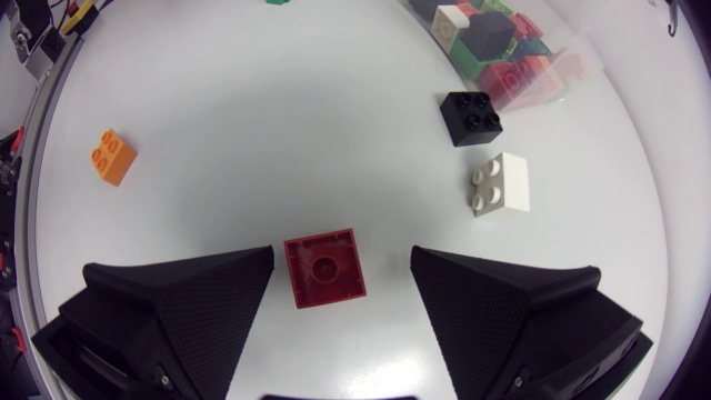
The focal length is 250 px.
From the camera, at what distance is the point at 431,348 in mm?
116

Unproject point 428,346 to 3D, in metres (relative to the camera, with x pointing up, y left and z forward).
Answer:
(-0.089, -0.047, 0.116)

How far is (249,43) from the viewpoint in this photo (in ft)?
0.57

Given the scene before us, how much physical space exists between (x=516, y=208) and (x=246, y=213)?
0.483 ft

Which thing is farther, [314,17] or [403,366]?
[314,17]

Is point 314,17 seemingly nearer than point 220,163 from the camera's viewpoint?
No

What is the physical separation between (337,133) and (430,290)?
10.4 centimetres

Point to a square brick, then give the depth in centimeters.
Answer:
(323, 267), 11.3 centimeters

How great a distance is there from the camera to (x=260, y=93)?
159 mm

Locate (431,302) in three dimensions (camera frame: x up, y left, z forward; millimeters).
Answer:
(-44, -33, 85)

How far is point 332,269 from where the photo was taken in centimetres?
11.1

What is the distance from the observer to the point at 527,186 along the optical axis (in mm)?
114

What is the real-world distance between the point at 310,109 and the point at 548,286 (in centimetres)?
15.3

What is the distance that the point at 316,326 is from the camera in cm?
11.9

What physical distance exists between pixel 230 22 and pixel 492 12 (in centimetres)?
22.0

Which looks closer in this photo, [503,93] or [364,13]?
[503,93]

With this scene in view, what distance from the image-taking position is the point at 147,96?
15.9 cm

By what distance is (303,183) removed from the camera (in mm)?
142
